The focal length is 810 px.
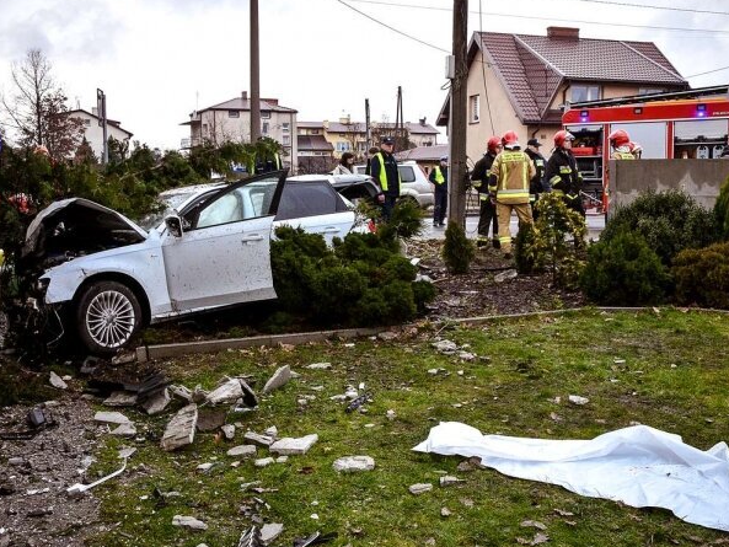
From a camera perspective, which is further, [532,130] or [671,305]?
[532,130]

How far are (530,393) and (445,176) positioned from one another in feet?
50.3

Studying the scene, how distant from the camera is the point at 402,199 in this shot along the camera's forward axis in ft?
35.2

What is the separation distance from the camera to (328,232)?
10.8 meters

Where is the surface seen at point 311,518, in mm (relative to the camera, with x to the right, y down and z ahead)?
(-283, 1315, 4404)

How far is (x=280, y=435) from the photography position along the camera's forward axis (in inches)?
229

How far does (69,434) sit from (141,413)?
2.06ft

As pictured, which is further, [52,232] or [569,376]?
[52,232]

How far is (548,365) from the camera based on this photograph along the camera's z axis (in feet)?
23.9

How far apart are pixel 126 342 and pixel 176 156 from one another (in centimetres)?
546

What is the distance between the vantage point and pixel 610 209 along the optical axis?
11818mm

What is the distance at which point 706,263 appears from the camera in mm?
9296

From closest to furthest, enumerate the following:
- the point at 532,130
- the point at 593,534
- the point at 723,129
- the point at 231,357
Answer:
1. the point at 593,534
2. the point at 231,357
3. the point at 723,129
4. the point at 532,130

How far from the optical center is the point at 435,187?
21362 millimetres

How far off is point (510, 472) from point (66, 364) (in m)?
4.81

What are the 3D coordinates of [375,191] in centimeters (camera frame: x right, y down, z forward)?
(21, -153, 1517)

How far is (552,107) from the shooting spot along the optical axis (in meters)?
40.5

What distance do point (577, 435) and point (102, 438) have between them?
3385mm

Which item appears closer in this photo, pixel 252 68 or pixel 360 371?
pixel 360 371

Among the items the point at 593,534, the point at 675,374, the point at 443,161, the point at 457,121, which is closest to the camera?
the point at 593,534

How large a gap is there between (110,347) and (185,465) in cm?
312

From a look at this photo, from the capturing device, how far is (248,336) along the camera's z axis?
8816 mm

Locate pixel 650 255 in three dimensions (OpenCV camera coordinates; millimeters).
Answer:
(3427, -221, 9577)
